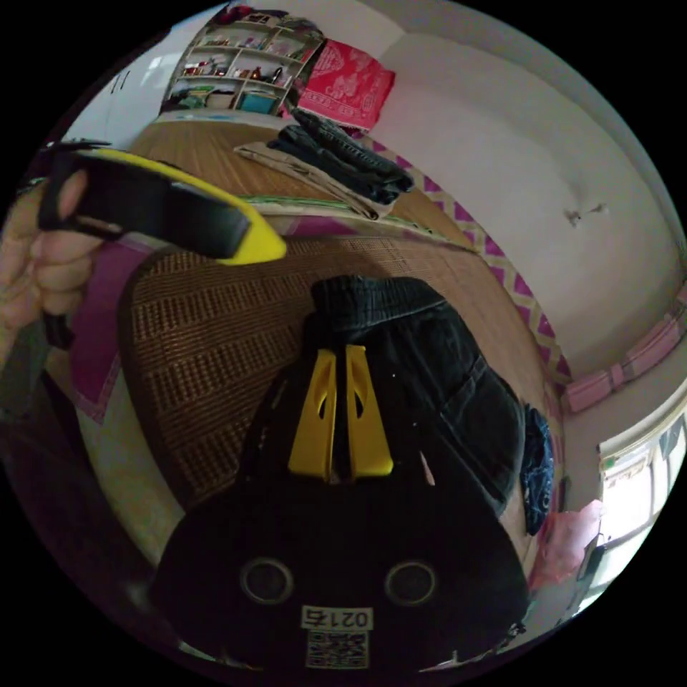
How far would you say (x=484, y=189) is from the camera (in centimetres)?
144.0

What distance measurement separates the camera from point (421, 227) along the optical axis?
76.4cm

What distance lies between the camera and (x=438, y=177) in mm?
1700

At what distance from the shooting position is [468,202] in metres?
1.617

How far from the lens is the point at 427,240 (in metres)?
0.706

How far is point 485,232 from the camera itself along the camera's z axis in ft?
5.345

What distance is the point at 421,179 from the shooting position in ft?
5.998

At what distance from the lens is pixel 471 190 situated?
1541mm
